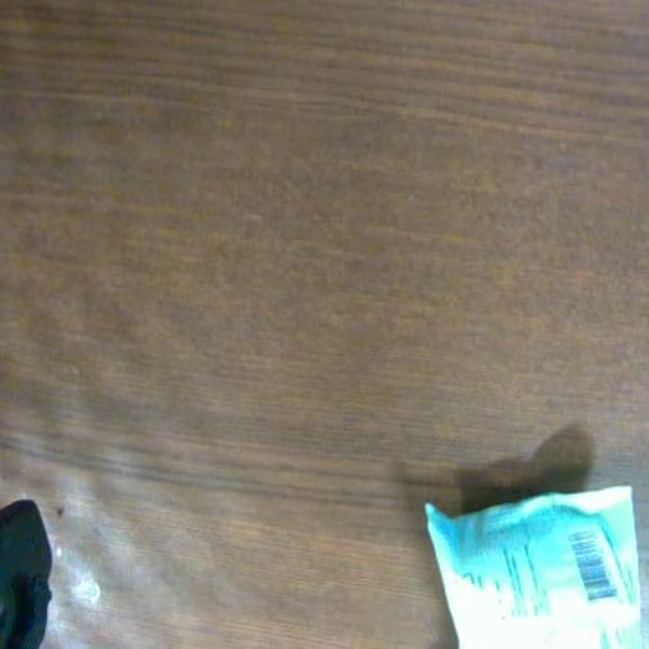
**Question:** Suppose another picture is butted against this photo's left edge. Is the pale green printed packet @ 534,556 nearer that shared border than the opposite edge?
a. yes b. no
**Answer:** b

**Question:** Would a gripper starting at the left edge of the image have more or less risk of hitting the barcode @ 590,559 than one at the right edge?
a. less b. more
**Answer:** a

